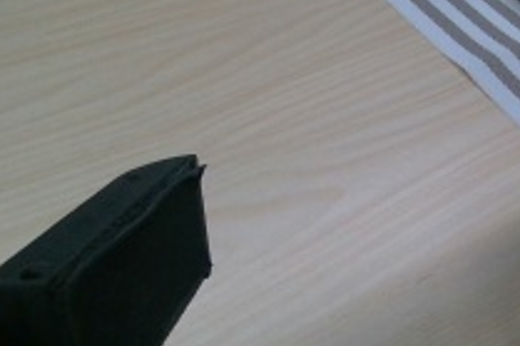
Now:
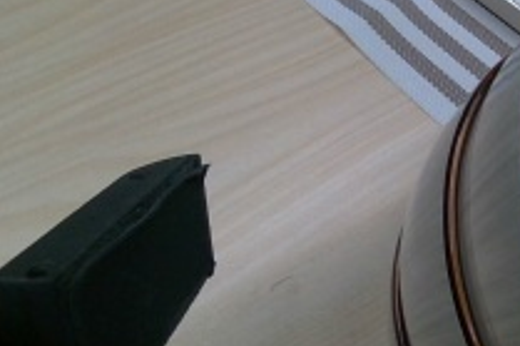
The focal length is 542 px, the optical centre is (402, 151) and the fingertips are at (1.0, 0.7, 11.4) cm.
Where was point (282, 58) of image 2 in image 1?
[415, 93]
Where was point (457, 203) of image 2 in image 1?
out of view
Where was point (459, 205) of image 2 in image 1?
out of view
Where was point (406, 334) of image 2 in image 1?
out of view
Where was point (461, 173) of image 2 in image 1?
out of view
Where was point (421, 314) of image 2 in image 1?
out of view
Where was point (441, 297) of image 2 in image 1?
out of view
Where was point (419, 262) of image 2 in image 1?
out of view
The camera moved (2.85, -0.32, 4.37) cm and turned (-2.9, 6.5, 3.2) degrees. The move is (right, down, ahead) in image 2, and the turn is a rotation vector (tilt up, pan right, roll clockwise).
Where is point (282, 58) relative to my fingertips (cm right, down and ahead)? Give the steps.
Same point in image 1: (415, 93)
Lens distortion: small
Corrected for the turn = (415, 93) rotated by (2.9, -6.5, -3.2) degrees = (349, 66)
Shift in x = 349 - 282 = 67 px
Pixels from centre = 349 - 402 = -53 px
Depth = (focal length × move right - pixels from centre × move ahead) / shift = (542 × 2.85 - (-53) × 4.37) / 67 = (1544.7 - (-231.61)) / 67 = 1776.31 / 67 = 26.5 cm
Right of the camera = (x - centre x) × depth / focal length = (282 - 402) × 26.5 / 542 = -5.9 cm
Down from the camera = (y - centre y) × depth / focal length = (58 - 151) × 26.5 / 542 = -4.5 cm
Offset = (right, down, depth) - fingertips = (-5.9, -4.5, 26.5) - (1.0, 0.7, 11.4) = (-6.9, -5.2, 15.1) cm
If I closed now, would that point be between the fingertips? no
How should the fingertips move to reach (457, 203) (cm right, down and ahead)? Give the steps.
Same point in image 1: out of view, so can't triangulate
Depth ≈ 9.6 cm
Right of the camera = (x - centre x) × depth / focal length = (457 - 402) × 9.6 / 542 = 1.0 cm
Down from the camera = (y - centre y) × depth / focal length = (203 - 151) × 9.6 / 542 = 0.9 cm
Offset = (right, down, depth) - fingertips = (1.0, 0.9, 9.6) - (1.0, 0.7, 11.4) = (0.0, 0.2, -1.8) cm
If I closed now, would that point be between the fingertips? yes
